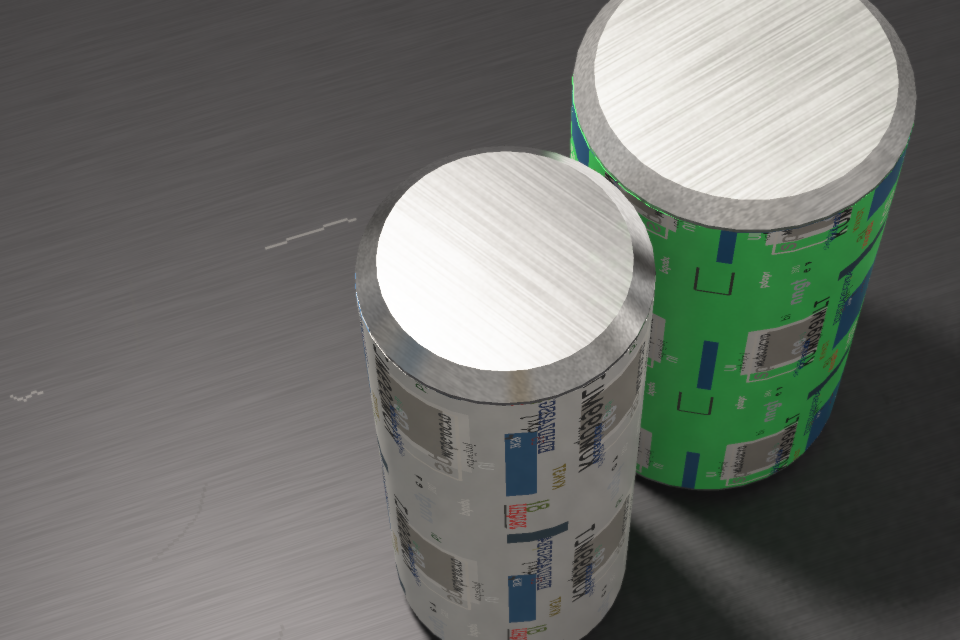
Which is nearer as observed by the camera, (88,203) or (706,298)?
(706,298)

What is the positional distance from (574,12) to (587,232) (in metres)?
0.205

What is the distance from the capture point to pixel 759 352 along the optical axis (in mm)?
413

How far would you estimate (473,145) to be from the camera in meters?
0.526

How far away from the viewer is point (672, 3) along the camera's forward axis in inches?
15.49

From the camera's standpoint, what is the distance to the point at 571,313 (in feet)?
1.133

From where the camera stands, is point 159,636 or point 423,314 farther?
point 159,636

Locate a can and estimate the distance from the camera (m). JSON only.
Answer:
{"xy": [746, 209], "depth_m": 0.371}

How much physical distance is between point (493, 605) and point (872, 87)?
13.3 centimetres

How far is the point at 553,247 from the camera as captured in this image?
0.352 metres

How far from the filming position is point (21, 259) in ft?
1.677

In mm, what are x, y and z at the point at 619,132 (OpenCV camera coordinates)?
(26, -35, 378)

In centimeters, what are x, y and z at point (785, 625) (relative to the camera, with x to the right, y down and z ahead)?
(7.0, 7.0, 45.8)

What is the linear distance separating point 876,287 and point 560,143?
90 mm

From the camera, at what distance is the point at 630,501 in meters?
0.421

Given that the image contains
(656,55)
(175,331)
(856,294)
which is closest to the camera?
(656,55)

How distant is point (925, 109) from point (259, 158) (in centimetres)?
17.5

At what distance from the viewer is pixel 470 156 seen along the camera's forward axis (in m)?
0.362
